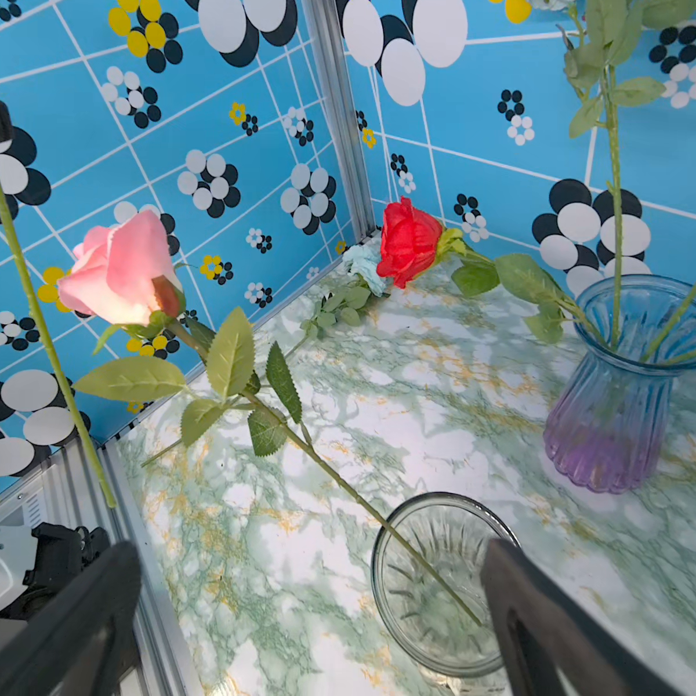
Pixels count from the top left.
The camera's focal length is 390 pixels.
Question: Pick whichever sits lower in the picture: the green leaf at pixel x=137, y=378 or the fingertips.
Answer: the fingertips

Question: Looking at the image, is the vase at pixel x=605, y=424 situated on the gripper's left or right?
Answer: right

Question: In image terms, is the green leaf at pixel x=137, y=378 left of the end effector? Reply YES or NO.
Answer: YES

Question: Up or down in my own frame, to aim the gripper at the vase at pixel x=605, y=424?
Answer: down

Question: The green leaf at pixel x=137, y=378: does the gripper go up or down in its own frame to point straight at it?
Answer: down

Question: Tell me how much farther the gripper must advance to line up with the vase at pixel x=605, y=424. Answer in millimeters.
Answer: about 234 millimeters

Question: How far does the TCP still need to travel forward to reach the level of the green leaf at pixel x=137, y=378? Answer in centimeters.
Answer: about 12.8 centimeters

